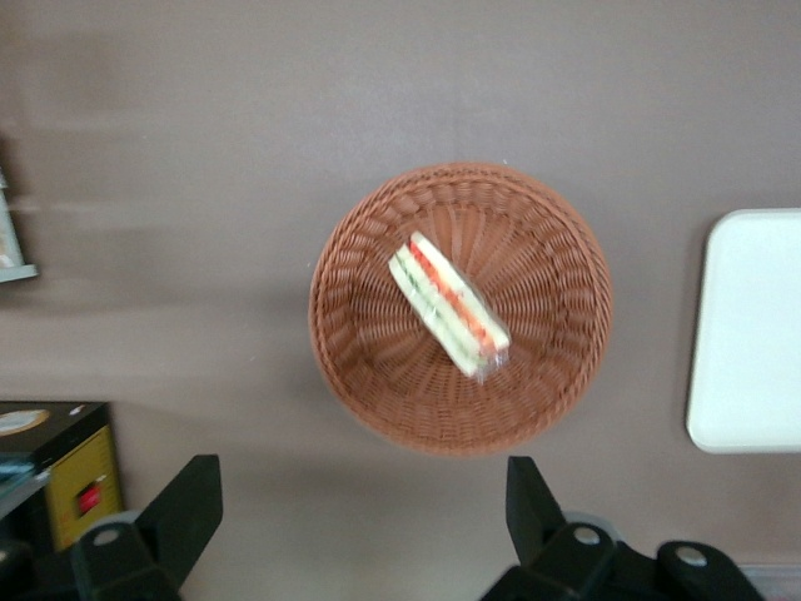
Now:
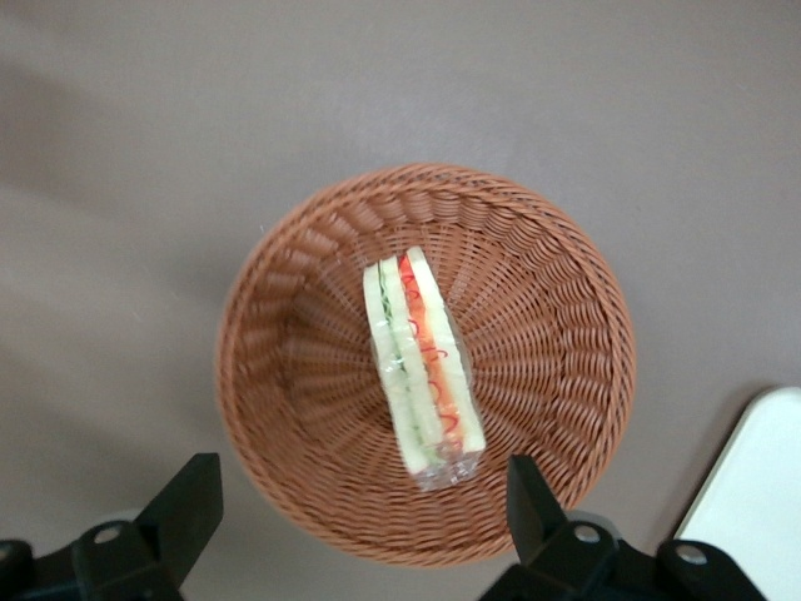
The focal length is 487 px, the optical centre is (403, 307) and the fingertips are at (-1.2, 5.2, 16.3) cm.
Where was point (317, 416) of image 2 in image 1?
[399, 374]
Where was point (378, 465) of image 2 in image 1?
[455, 390]
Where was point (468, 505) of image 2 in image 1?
[531, 393]
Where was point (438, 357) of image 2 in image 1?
[458, 298]
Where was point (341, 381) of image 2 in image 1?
[404, 345]
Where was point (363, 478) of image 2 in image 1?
[449, 403]
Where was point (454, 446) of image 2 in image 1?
[489, 348]
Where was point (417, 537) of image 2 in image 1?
[502, 426]
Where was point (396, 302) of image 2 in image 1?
[417, 274]
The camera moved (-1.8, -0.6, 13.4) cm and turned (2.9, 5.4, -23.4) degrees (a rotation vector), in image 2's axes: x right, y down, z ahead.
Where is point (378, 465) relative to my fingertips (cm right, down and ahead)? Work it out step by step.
Match in image 1: (455, 390)
Lens distortion: small
With the camera's turn undone = (455, 390) rotated by (-2.9, -5.4, 23.4) degrees = (368, 419)
Parallax in y = 419 - 465 = -46 px
Pixels from centre = 419 - 307 = 112 px
Depth = (focal length × move down - pixels from centre × move ahead) / parallax = (487 × (-0.6) - 112 × 13.4) / (-46) = (-292.2 - 1500.8) / (-46) = -1793 / (-46) = 39.0 cm
Right of the camera = (x - centre x) × depth / focal length = (378 - 403) × 39.0 / 487 = -2.0 cm
Down from the camera = (y - centre y) × depth / focal length = (465 - 307) × 39.0 / 487 = 12.7 cm
Offset = (right, down, depth) - fingertips = (-2.0, 12.7, 39.0) - (-1.2, 5.2, 16.3) = (-0.8, 7.5, 22.7) cm
Between the fingers? no
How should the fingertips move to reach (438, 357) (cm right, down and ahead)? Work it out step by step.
Match in image 1: (458, 298)
Lens distortion: small
With the camera's turn undone = (458, 298) rotated by (-2.9, -5.4, 23.4) degrees = (407, 335)
Parallax in x = 407 - 438 = -31 px
Pixels from centre = 407 - 403 = 4 px
Depth = (focal length × move right - pixels from centre × move ahead) / parallax = (487 × (-1.8) - 4 × 13.4) / (-31) = (-876.6 - 53.6) / (-31) = -930.2 / (-31) = 30.0 cm
Right of the camera = (x - centre x) × depth / focal length = (438 - 403) × 30.0 / 487 = 2.2 cm
Down from the camera = (y - centre y) × depth / focal length = (357 - 307) × 30.0 / 487 = 3.1 cm
Offset = (right, down, depth) - fingertips = (2.2, 3.1, 30.0) - (-1.2, 5.2, 16.3) = (3.4, -2.1, 13.7) cm
Between the fingers? no
